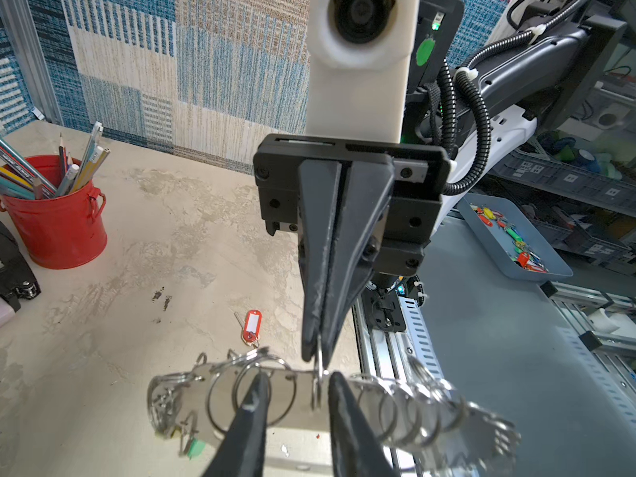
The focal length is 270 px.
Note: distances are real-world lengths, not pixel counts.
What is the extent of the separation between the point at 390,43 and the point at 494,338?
1.939 feet

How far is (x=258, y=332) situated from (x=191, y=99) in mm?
518

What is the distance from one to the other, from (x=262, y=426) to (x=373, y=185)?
3.65 inches

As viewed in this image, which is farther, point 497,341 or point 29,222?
point 497,341

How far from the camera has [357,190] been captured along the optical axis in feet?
0.386

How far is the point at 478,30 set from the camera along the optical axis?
1.788 feet

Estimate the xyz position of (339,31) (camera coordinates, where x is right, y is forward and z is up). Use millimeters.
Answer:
(8, 96, 70)

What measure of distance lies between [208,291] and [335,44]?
1.259ft

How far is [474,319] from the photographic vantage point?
557 mm

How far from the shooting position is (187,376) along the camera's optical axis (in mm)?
110

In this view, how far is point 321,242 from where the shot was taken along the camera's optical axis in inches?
4.16

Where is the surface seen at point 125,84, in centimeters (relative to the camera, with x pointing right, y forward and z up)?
(-43.5, 56.2, 32.7)

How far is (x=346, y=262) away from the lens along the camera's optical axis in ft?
0.337

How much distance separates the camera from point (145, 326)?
0.340 metres

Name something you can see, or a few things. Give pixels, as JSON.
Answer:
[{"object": "green plastic tag", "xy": [196, 448]}]

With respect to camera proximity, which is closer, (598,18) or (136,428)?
(136,428)

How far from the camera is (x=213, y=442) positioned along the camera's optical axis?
0.107m
